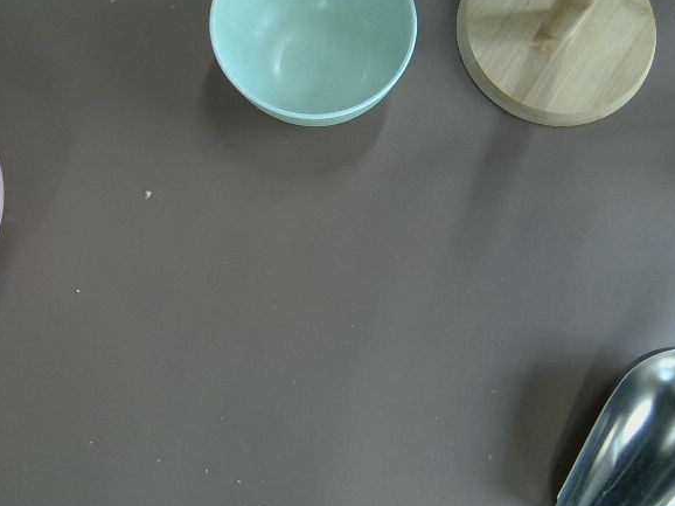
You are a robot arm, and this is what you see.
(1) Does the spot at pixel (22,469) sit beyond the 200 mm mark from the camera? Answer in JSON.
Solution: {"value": true}
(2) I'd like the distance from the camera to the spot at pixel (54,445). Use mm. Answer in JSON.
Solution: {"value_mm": 361}
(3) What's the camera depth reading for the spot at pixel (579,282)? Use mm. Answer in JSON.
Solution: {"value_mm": 379}
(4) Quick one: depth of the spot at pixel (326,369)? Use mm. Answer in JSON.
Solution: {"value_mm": 369}
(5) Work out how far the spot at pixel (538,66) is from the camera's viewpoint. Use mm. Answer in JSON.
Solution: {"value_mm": 394}
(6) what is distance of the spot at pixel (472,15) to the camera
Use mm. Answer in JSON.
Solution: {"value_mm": 401}
